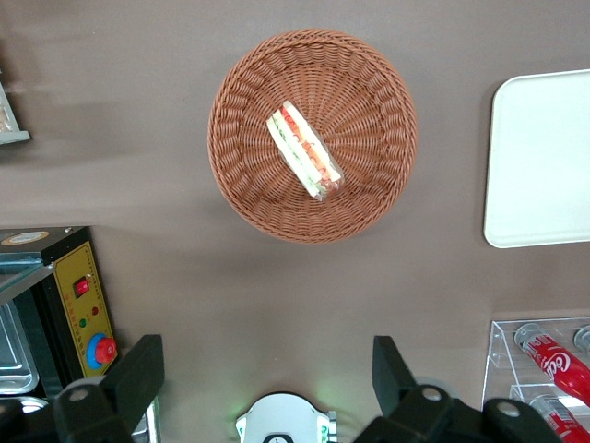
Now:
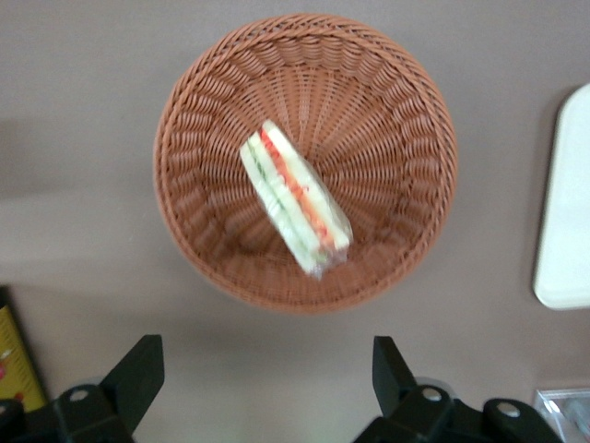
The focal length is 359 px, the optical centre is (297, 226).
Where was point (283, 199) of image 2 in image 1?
[297, 151]
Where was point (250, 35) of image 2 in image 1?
[277, 43]
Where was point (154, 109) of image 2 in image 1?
[206, 94]
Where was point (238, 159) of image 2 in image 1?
[265, 129]
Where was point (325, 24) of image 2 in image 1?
[326, 35]
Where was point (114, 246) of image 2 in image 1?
[171, 196]
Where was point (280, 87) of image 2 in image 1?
[295, 78]
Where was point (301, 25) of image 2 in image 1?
[311, 36]
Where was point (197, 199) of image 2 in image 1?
[235, 158]
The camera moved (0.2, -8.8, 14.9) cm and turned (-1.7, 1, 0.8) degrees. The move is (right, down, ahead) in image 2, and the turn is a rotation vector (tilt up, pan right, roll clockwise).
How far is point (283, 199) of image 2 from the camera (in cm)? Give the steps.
In image 1: (297, 151)
Lens distortion: small
With the camera's turn undone = (297, 151) rotated by (1.7, -1, -0.8) degrees = (290, 140)
Shift in y = 140 - 199 = -59 px
Pixels from centre = 140 - 226 = -86 px
Depth = (focal length * move down - pixels from centre * move ahead) / shift = (359 * (-8.8) - (-86) * 14.9) / (-59) = (-3159.2 - (-1281.4)) / (-59) = -1877.8 / (-59) = 31.8 cm
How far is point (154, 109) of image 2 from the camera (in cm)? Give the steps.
In image 1: (206, 94)
Lens distortion: small
With the camera's turn undone = (206, 94) rotated by (1.7, -1, -0.8) degrees = (196, 82)
Shift in x = 196 - 154 = 42 px
Pixels from centre = 196 - 297 = -101 px
Depth = (focal length * move right - pixels from centre * move ahead) / shift = (359 * 0.2 - (-101) * 14.9) / 42 = (71.8 - (-1504.9)) / 42 = 1576.7 / 42 = 37.5 cm
